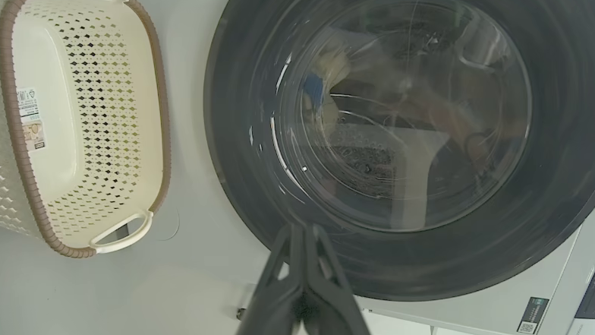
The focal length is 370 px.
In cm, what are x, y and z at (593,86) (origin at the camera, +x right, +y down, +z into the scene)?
(30.4, -8.3, 37.5)

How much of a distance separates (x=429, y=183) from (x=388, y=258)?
0.11m

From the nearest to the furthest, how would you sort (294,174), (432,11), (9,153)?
(9,153) → (432,11) → (294,174)

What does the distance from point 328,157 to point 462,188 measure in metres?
0.18

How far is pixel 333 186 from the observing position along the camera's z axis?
1.755 feet

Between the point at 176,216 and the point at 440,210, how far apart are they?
392mm

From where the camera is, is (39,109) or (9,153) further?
(39,109)

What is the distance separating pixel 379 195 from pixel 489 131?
0.528ft

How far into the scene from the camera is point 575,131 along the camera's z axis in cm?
39.0

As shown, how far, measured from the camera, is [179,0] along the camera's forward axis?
0.47 metres

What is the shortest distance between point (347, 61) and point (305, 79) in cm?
5.9

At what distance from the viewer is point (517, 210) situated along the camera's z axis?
0.43 meters

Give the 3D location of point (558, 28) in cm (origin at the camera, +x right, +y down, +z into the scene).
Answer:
(26.3, -14.0, 37.1)

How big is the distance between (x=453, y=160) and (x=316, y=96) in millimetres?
197

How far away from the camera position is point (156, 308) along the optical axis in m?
0.84

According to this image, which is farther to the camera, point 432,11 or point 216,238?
point 216,238

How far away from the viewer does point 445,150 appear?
0.48 meters

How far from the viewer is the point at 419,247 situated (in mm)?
485

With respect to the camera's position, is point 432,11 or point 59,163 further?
point 59,163

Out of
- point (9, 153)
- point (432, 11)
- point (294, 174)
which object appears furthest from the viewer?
point (294, 174)

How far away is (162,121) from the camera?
53.3cm

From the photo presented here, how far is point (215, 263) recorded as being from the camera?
595mm

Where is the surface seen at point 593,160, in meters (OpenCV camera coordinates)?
(0.319, -0.007, 0.392)
